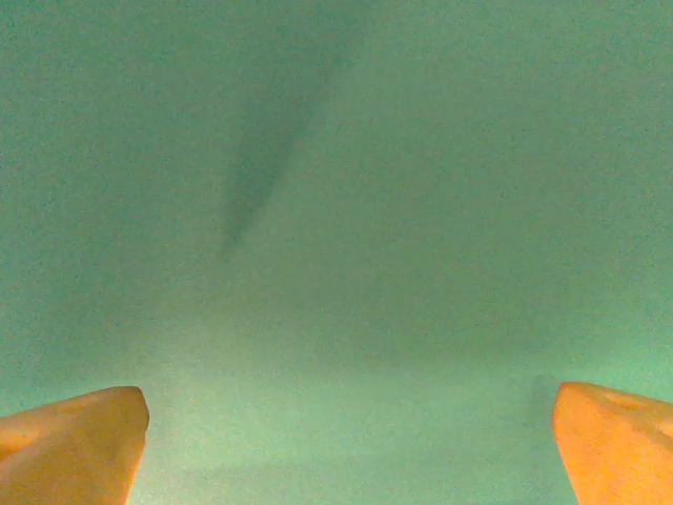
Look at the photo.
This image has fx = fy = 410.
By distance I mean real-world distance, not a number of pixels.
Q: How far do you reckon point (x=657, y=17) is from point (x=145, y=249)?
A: About 117 mm
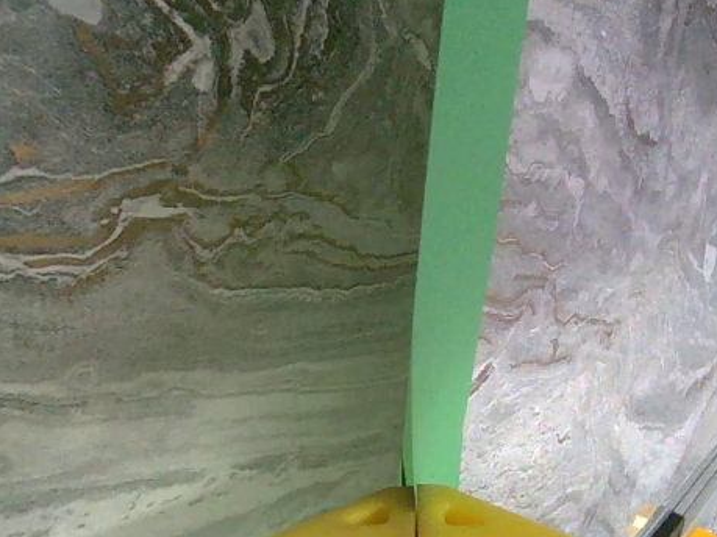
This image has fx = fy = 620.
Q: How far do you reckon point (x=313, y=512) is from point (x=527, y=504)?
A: About 129 mm
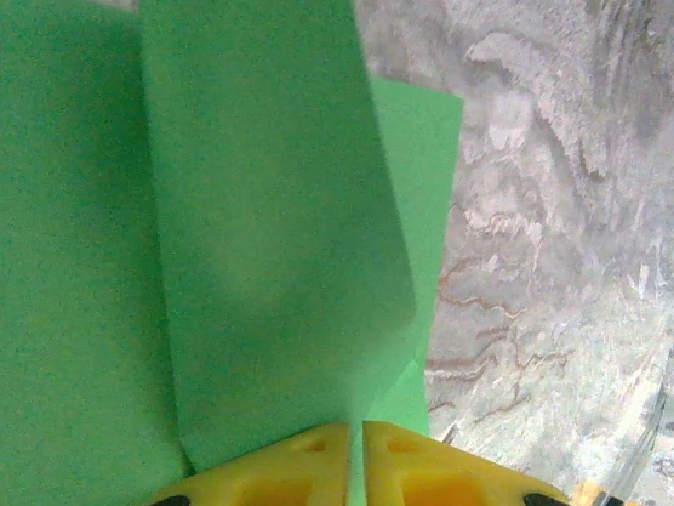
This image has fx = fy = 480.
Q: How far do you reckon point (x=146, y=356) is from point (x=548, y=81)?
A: About 126 mm
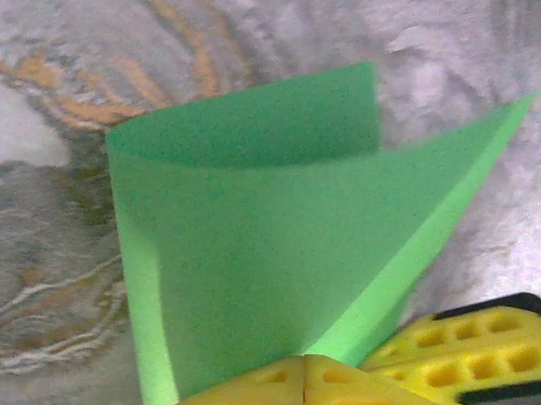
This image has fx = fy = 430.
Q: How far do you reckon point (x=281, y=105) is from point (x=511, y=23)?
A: About 151 mm
